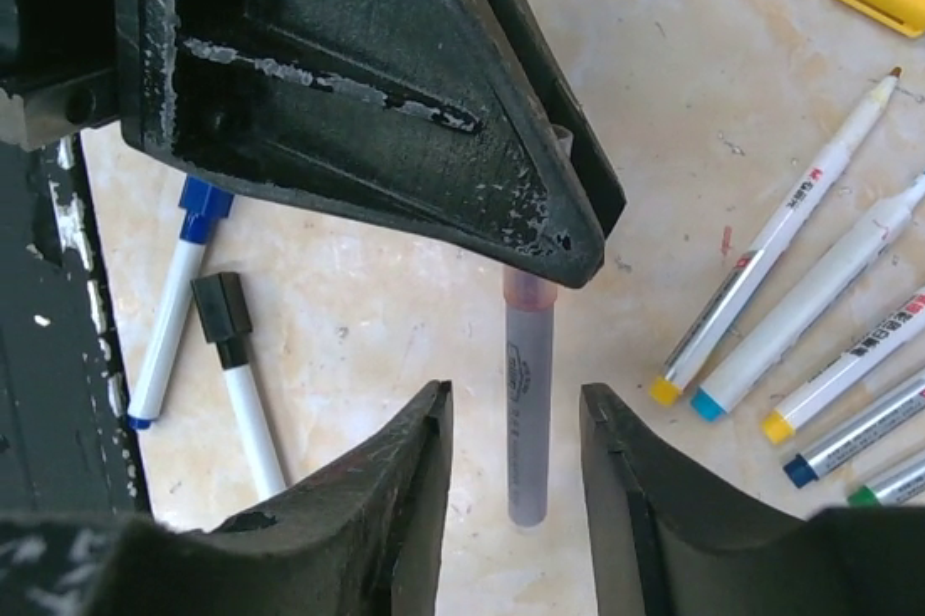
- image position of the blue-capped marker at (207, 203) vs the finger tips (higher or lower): higher
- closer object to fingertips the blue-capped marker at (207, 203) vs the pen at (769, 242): pen
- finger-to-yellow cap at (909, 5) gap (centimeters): 17
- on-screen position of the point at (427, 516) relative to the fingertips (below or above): below
